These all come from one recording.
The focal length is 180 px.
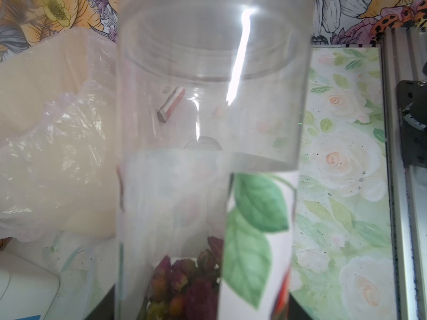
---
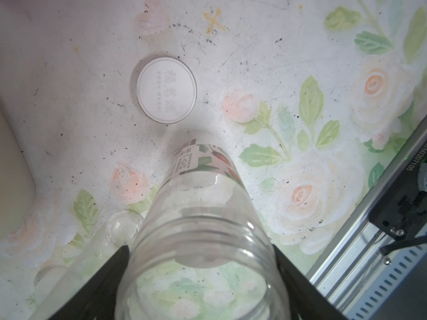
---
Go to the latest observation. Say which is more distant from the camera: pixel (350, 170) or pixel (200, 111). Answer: Pixel (350, 170)
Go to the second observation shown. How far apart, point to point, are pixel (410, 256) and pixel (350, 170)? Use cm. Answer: 17.3 cm
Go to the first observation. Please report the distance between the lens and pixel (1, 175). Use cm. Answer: 13.6 cm
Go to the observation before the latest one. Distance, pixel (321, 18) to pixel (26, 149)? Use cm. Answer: 74.2 cm
